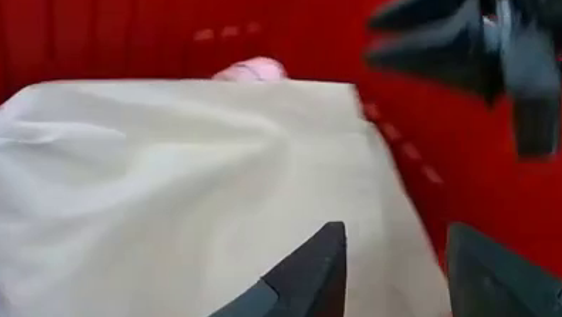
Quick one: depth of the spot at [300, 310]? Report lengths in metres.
0.064 m
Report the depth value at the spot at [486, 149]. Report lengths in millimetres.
385 mm
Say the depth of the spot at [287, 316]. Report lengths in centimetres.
6.2 cm
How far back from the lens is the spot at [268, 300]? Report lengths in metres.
0.067 m
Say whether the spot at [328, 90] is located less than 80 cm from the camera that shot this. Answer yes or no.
yes
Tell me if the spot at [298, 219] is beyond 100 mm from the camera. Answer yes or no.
yes
